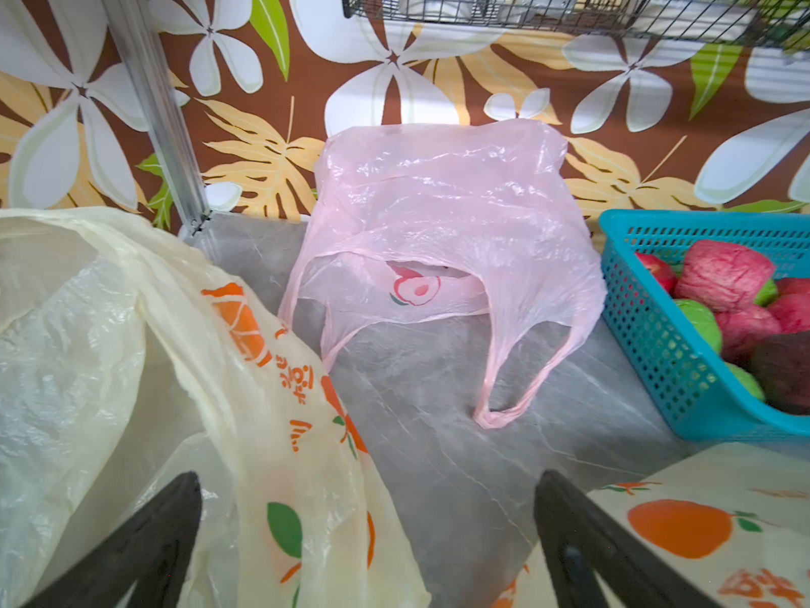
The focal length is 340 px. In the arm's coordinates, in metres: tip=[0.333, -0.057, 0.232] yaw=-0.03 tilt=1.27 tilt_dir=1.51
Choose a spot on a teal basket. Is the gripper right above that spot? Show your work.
Teal basket: pixel (707, 406)
Going straight down, the gripper lands at: (345, 588)
Gap right in the picture: about 0.310 m
Gap up in the picture: about 0.116 m
Picture right, in the arm's axes = (cos(yaw), sin(yaw)) = (cos(-0.03), sin(-0.03)) = (1.000, -0.030)
Picture up, in the arm's axes = (-sin(yaw), cos(yaw)) = (0.030, 1.000)
Move = gap right * picture right + gap up * picture up = 0.310 * (1.000, -0.030) + 0.116 * (0.030, 1.000) = (0.313, 0.107) m
New position = tip + move = (0.333, -0.057) + (0.313, 0.107) = (0.646, 0.050) m
Distance to move = sqrt(0.313^2 + 0.107^2) = 0.331 m
Lined up (within 0.02 m)? 0.331 >= 0.02, so no
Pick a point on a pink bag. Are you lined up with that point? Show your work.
Pink bag: pixel (447, 229)
Going straight down, the gripper lands at: (345, 588)
Gap right in the picture: about 0.103 m
Gap up in the picture: about 0.296 m
Picture right, in the arm's axes = (cos(yaw), sin(yaw)) = (cos(-0.03), sin(-0.03)) = (1.000, -0.030)
Picture up, in the arm's axes = (-sin(yaw), cos(yaw)) = (0.030, 1.000)
Move = gap right * picture right + gap up * picture up = 0.103 * (1.000, -0.030) + 0.296 * (0.030, 1.000) = (0.112, 0.293) m
New position = tip + move = (0.333, -0.057) + (0.112, 0.293) = (0.445, 0.236) m
Distance to move = sqrt(0.112^2 + 0.293^2) = 0.314 m
Lined up (within 0.02 m)? 0.314 >= 0.02, so no
